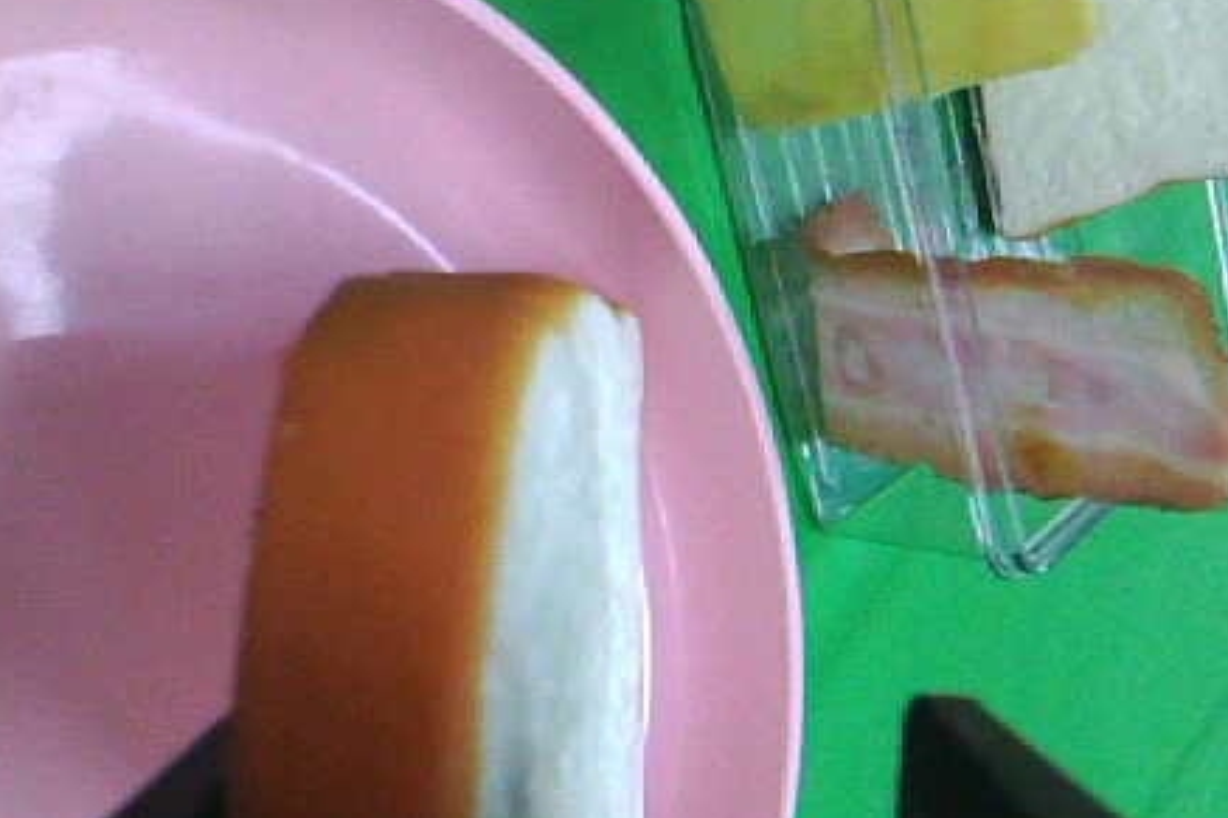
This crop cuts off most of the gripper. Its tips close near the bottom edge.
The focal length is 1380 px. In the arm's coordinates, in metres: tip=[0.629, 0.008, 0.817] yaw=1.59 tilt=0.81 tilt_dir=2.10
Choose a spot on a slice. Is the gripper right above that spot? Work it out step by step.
Slice: at (445, 721)
Spot straight below the gripper: (142, 670)
Error right in the image ≈ -0.033 m (as if seen from straight overhead; perspective puts the point's pixel right of the landing spot)
Error up in the image ≈ 0.015 m (as if seen from straight overhead; perspective puts the point's pixel below the landing spot)
Image right, in the arm's axes = (cos(yaw), sin(yaw)) = (cos(1.59), sin(1.59)) = (-0.019, 1.000)
Image up, in the arm's axes = (-sin(yaw), cos(yaw)) = (-1.000, -0.019)
Move = error right · image right + error up · image up = -0.033 · (-0.019, 1.000) + 0.015 · (-1.000, -0.019) = (-0.014, -0.033) m
New position = tip + move = (0.629, 0.008) + (-0.014, -0.033) = (0.615, -0.025) m
Length of the move = √((-0.014)² + (-0.033)²) = 0.036 m
Lined up (within 0.02 m)? 0.036 ≥ 0.02, so no
